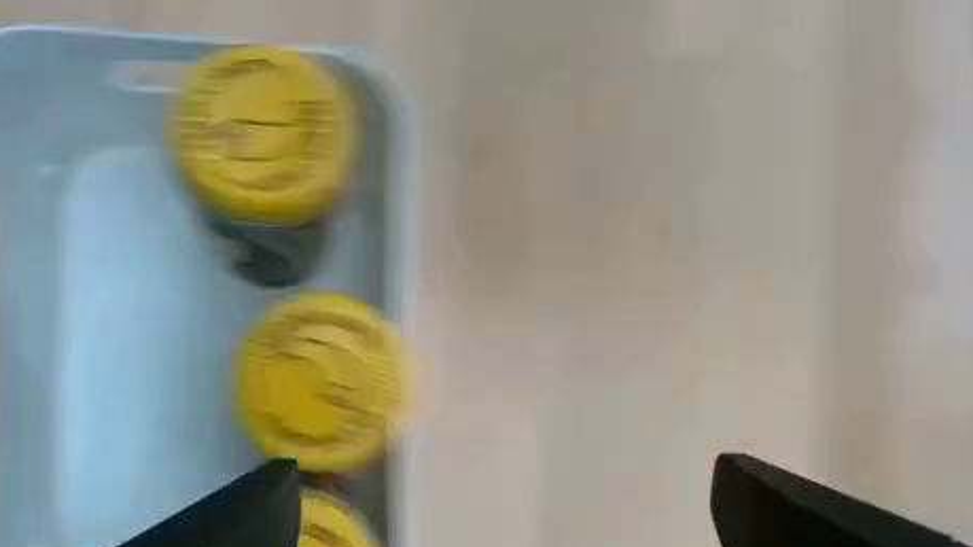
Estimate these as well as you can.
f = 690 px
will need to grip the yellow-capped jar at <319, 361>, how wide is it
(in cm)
4.3 cm
